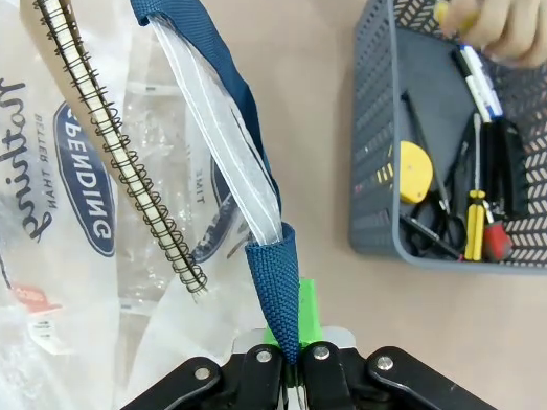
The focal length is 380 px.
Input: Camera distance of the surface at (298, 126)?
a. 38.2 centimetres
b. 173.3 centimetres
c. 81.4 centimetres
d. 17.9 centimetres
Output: a
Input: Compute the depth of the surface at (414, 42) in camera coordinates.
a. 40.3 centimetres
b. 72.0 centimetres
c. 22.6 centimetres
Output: a
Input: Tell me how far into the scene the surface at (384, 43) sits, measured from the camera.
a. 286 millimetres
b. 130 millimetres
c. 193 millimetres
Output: a
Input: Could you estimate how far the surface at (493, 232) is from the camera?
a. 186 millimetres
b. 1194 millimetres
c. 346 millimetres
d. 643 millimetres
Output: c
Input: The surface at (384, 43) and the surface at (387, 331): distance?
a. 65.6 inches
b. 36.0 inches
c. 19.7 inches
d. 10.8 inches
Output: d
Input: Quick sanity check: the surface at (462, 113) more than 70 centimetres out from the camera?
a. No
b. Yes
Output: a
